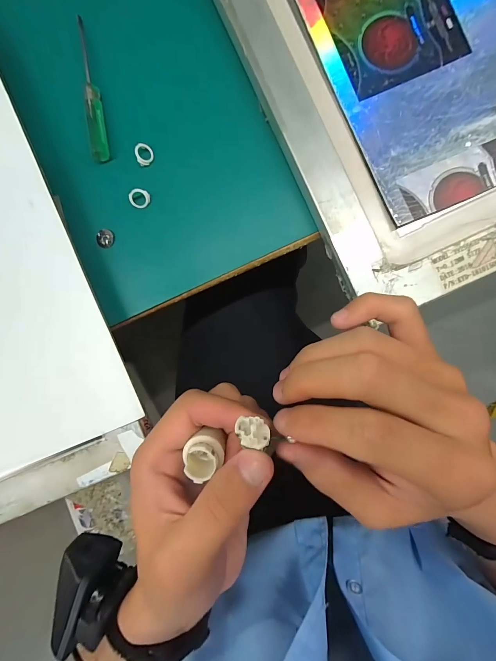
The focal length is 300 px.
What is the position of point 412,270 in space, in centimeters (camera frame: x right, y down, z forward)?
(11.8, -4.3, 21.5)

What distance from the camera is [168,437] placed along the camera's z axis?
15.6 centimetres

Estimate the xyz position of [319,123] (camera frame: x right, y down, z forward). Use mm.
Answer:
(52, -151, 219)

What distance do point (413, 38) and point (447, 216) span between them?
0.143 m

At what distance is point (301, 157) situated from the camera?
8.61 inches

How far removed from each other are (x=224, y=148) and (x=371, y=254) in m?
0.154

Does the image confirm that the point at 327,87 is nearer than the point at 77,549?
No

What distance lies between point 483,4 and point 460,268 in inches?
8.25

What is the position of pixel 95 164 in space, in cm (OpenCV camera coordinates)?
(-12.7, -13.8, 25.0)

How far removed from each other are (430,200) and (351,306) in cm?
14.2

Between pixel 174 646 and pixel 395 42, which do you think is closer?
pixel 174 646

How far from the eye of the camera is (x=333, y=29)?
23.6 centimetres

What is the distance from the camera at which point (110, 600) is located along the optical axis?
7.14 inches

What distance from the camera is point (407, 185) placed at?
228mm

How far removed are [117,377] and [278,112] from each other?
0.632 m

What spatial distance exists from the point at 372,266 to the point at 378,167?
8.1cm

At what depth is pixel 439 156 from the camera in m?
0.229

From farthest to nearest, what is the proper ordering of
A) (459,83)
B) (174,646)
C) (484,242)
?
(459,83), (484,242), (174,646)

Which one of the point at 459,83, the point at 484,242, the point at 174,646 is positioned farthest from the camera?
the point at 459,83

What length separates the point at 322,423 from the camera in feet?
0.406

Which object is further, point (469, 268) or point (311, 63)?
point (311, 63)

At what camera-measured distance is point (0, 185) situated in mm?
450

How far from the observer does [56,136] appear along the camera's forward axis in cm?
26.1
